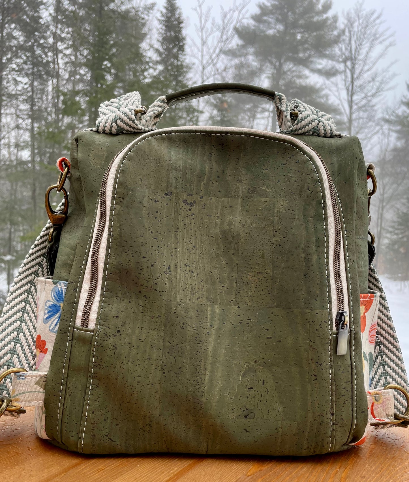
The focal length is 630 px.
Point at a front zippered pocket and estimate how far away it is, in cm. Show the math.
Location: (102, 245)
Opposite edges: (93, 241), (342, 243)
Size in pixels = √((342 - 93)² + (243 - 241)²) = 249 px
True size ≈ 19.8 cm
Distance = focal length · true size / size in pixels = 630 · 19.8 / 249 = 50.1 cm
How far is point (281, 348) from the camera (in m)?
0.49
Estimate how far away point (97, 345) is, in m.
0.48
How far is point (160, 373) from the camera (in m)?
0.48
